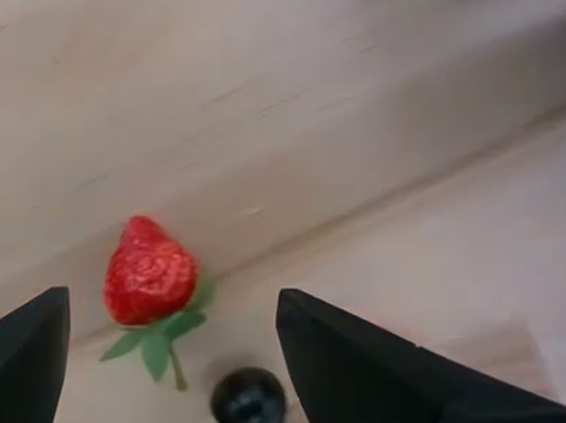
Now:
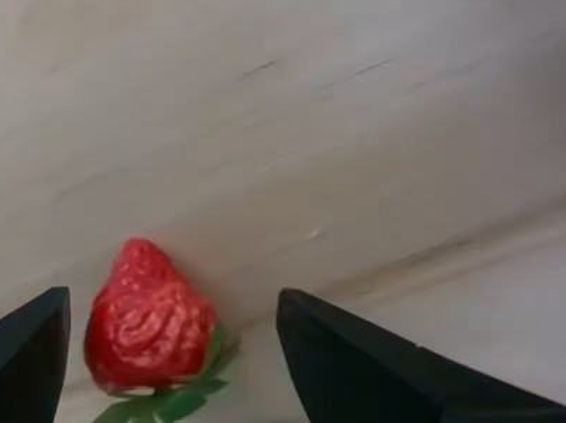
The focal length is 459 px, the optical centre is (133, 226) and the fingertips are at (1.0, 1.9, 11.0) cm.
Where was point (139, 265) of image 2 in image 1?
[143, 231]
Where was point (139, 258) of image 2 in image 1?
[143, 227]
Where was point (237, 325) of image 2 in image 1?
[212, 275]
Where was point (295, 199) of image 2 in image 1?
[243, 186]
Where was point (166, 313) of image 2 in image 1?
[168, 259]
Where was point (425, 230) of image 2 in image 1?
[329, 206]
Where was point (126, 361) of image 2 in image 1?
[141, 291]
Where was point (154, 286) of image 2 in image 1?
[157, 243]
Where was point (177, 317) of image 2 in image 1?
[175, 261]
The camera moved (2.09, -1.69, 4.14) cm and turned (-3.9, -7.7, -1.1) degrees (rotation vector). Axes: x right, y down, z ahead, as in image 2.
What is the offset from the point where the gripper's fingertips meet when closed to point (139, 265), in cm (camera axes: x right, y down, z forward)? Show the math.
Match in image 1: (143, 231)
Lens distortion: small
With the camera's turn undone = (143, 231) rotated by (3.9, 7.7, 1.1) degrees = (206, 200)
Parallax in x = 206 - 139 = 67 px
Pixels from centre = 206 - 133 = 73 px
Depth = (focal length · move right - pixels from centre · move ahead) / parallax = (459 · 2.09 - 73 · 4.14) / 67 = (959.31 - 302.22) / 67 = 657.09 / 67 = 9.8 cm
Right of the camera = (x - centre x) · depth / focal length = (139 - 133) · 9.8 / 459 = 0.1 cm
Down from the camera = (y - centre y) · depth / focal length = (265 - 226) · 9.8 / 459 = 0.8 cm
Offset = (right, down, depth) - fingertips = (0.1, 0.8, 9.8) - (1.0, 1.9, 11.0) = (-0.9, -1.1, -1.2) cm
Between the fingers? maybe
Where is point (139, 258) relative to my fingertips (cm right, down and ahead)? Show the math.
Match in image 1: (143, 227)
Lens distortion: small
With the camera's turn undone = (143, 227) rotated by (3.9, 7.7, 1.1) degrees = (206, 196)
Parallax in x = 206 - 139 = 67 px
Pixels from centre = 206 - 133 = 73 px
Depth = (focal length · move right - pixels from centre · move ahead) / parallax = (459 · 2.09 - 73 · 4.14) / 67 = (959.31 - 302.22) / 67 = 657.09 / 67 = 9.8 cm
Right of the camera = (x - centre x) · depth / focal length = (139 - 133) · 9.8 / 459 = 0.1 cm
Down from the camera = (y - centre y) · depth / focal length = (258 - 226) · 9.8 / 459 = 0.7 cm
Offset = (right, down, depth) - fingertips = (0.1, 0.7, 9.8) - (1.0, 1.9, 11.0) = (-0.9, -1.2, -1.2) cm
Between the fingers? maybe
